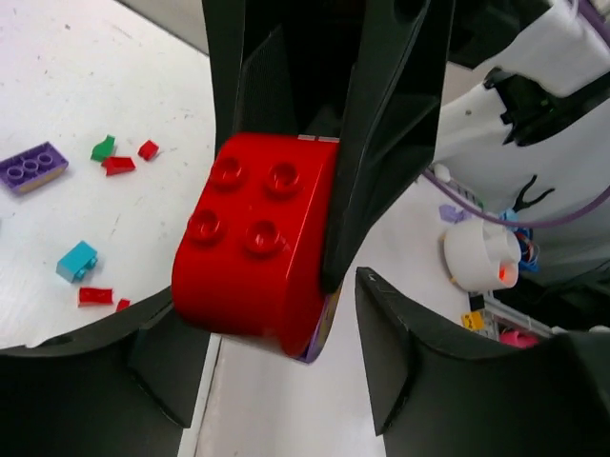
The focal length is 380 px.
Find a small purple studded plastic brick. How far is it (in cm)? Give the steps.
Pixel: (34, 167)
Edge pixels: (25, 150), (40, 184)
Span in pixels = sqrt((40 - 25)^2 + (184 - 150)^2) = 37 px
Real span ≈ 3.9 cm
Distance from the camera = focal length * real span / span in pixels = 380 * 3.9 / 37 = 40.1 cm
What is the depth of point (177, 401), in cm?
10.2
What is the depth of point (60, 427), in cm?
5.8
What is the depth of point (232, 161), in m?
0.102
